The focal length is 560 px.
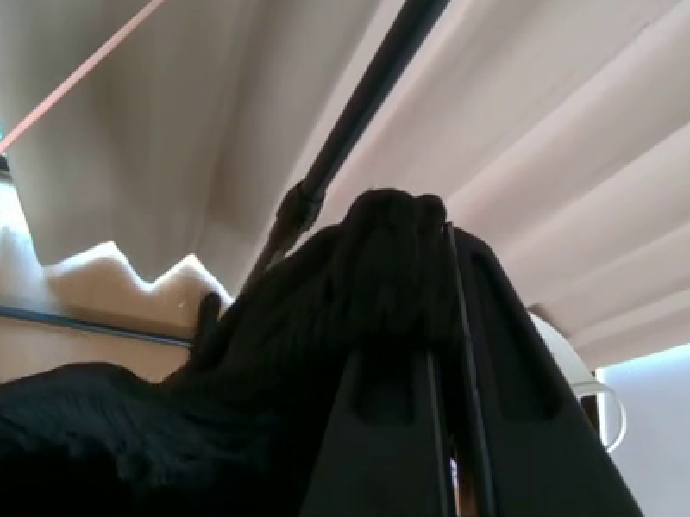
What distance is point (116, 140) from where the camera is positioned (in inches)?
32.82

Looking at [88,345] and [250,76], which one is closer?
[250,76]

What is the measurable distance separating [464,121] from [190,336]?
0.78 meters

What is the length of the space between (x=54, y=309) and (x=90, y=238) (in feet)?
0.54

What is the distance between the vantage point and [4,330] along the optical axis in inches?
43.18

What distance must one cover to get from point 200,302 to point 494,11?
91.3 centimetres

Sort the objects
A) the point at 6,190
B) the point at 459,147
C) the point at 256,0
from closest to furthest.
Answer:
the point at 256,0 < the point at 459,147 < the point at 6,190

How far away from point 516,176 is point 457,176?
0.09 meters

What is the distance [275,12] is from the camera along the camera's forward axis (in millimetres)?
588

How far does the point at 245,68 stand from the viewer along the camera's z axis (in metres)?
0.67

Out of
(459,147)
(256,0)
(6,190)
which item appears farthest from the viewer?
(6,190)

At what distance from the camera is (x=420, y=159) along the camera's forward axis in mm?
827

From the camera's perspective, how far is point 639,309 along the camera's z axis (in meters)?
1.14

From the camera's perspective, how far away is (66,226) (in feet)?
3.58

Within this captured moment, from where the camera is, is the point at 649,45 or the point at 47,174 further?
the point at 47,174

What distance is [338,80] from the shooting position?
2.173ft

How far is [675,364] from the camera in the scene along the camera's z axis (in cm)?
116.9

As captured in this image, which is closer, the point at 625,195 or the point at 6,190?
the point at 625,195

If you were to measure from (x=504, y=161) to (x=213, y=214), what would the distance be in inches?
20.46

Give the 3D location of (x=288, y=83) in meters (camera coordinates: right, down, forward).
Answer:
(-0.066, -0.212, 0.684)

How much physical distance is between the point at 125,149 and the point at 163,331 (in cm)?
49.0

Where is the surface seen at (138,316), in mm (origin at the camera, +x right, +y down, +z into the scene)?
(-434, 123, 1212)

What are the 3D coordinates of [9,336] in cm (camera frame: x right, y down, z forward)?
(-63.3, 15.0, 109.6)
